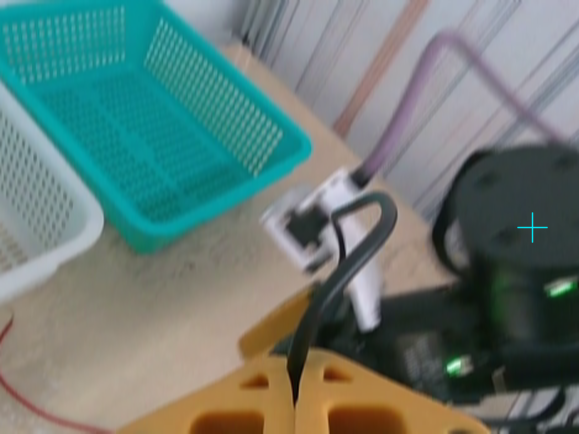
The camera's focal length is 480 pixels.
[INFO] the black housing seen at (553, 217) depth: 16.3 cm
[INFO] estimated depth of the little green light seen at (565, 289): 15.9 cm
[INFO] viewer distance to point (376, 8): 74.6 cm
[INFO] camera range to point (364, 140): 86.0 cm
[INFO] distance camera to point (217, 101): 65.8 cm
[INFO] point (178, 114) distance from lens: 68.9 cm
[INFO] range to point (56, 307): 46.9 cm
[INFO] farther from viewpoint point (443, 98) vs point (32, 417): point (443, 98)
